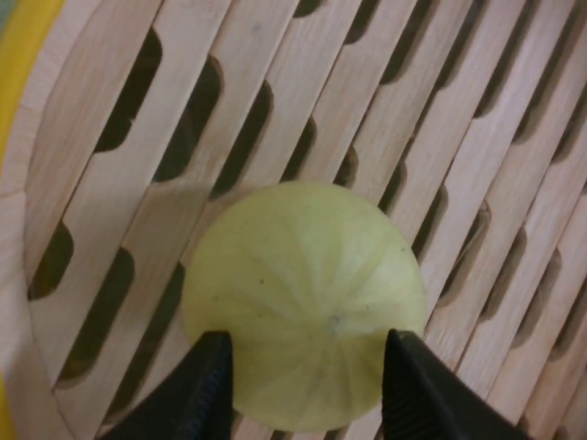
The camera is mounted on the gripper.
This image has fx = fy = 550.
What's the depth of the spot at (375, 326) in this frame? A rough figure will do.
Depth: 12 cm.
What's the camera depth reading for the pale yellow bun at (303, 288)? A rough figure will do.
Approximately 11 cm.
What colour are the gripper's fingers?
Black
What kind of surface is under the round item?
A slatted, wooden-looking surface
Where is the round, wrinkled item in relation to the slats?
The round, wrinkled item is on top of the slats.
